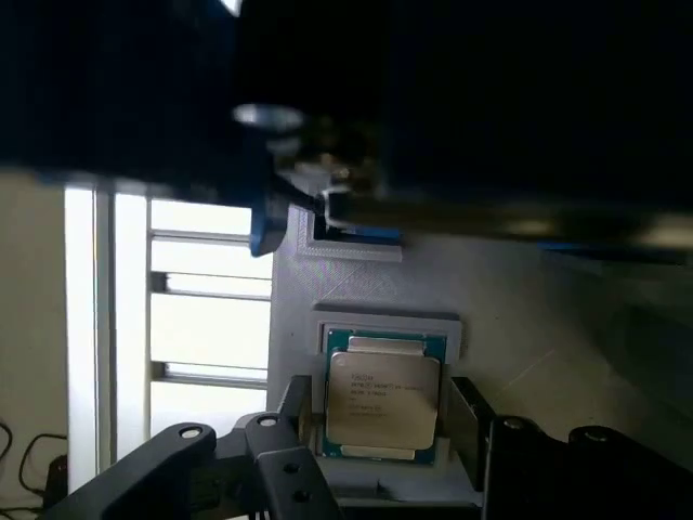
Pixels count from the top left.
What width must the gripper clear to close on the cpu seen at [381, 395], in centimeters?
4.2 centimeters.
